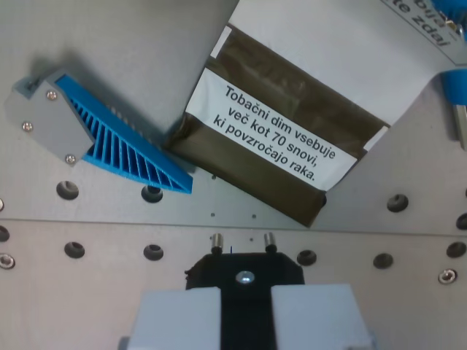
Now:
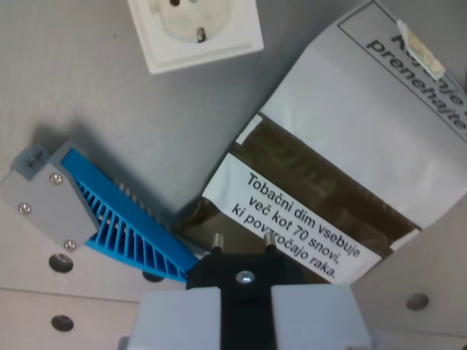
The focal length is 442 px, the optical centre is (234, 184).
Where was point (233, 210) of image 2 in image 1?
[215, 121]
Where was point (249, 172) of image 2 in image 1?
[226, 85]
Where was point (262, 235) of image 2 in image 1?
[244, 145]
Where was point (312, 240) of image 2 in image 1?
[290, 145]
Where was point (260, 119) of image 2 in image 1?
[230, 30]
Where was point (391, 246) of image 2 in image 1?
[364, 147]
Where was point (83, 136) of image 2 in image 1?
[74, 64]
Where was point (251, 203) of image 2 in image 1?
[230, 114]
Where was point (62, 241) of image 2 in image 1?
[63, 156]
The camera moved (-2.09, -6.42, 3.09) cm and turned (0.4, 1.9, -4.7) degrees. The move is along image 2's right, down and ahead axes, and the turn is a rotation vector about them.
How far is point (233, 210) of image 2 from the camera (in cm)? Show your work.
Same point in image 1: (215, 121)
Lens distortion: small
Without the rotation = (215, 121) rotated by (-0.4, -1.9, 4.7) degrees = (205, 122)
Shift in y = 122 - 210 = -88 px
Pixels from centre = 122 - 184 = -62 px
Depth = (focal length * move down - pixels from centre * move ahead) / shift = (442 * (-6.42) - (-62) * 3.09) / (-88) = (-2837.64 - (-191.58)) / (-88) = -2646.06 / (-88) = 30.1 cm
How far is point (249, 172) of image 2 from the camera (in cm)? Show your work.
Same point in image 1: (226, 85)
Lens distortion: small
Without the rotation = (226, 85) rotated by (-0.4, -1.9, 4.7) degrees = (219, 87)
Shift in y = 87 - 172 = -85 px
Pixels from centre = 87 - 184 = -97 px
Depth = (focal length * move down - pixels from centre * move ahead) / shift = (442 * (-6.42) - (-97) * 3.09) / (-85) = (-2837.64 - (-299.73)) / (-85) = -2537.91 / (-85) = 29.9 cm
